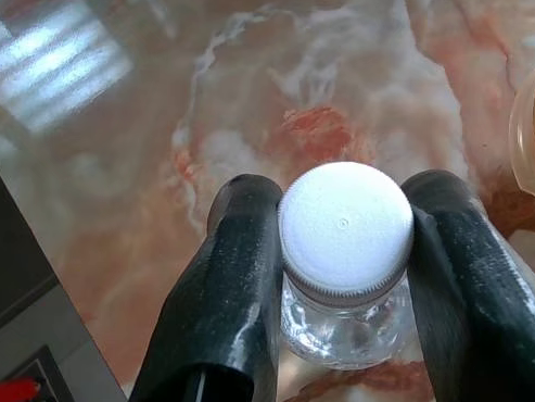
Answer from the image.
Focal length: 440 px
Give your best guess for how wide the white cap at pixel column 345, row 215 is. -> 25 mm
